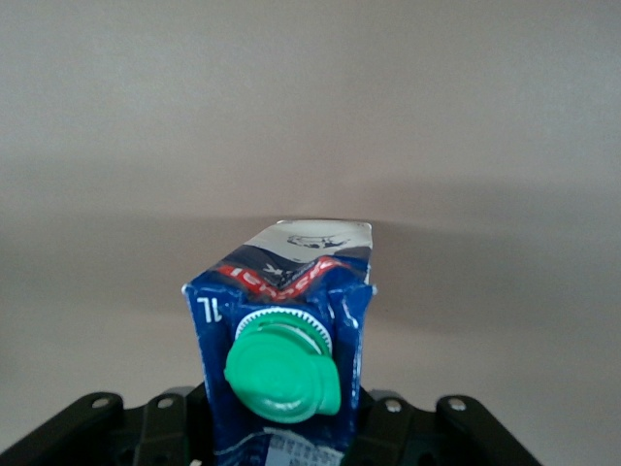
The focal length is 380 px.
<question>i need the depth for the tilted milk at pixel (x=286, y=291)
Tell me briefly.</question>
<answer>It's roughly 102 millimeters from the lens.</answer>
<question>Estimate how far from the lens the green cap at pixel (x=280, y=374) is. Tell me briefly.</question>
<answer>It's roughly 91 millimeters from the lens.</answer>
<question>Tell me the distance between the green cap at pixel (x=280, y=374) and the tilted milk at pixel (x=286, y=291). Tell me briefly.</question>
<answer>Approximately 21 millimeters.</answer>
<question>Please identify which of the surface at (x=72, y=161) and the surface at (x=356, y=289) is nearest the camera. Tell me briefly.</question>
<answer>It's the surface at (x=356, y=289).</answer>
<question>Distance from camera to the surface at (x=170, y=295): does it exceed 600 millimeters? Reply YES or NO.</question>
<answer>NO</answer>
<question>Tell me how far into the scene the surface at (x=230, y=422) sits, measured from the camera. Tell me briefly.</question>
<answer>Approximately 103 millimeters.</answer>
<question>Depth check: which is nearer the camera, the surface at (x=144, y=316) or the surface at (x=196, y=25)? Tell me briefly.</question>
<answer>Closer: the surface at (x=196, y=25)</answer>
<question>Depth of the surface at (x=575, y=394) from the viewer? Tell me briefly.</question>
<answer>Somewhere near 357 millimeters.</answer>
